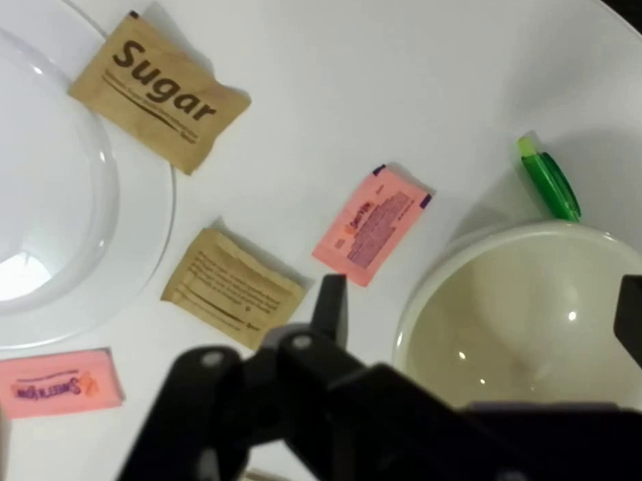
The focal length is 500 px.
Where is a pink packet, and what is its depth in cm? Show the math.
Pixel: (387, 203)
Endpoints: (344, 206), (397, 243)
Size in the image = sqrt((397 - 344)**2 + (243 - 206)**2) = 65 px
Actual size ~ 3.5 cm
Depth = focal length * actual size / size in the image = 500 * 3.5 / 65 = 26.9 cm
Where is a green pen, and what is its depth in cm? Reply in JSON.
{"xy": [542, 168], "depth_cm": 25.7}
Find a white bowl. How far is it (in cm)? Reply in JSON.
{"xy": [508, 340], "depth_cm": 29.3}
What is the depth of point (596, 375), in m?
0.279
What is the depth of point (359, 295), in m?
0.277
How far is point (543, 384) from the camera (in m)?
0.294
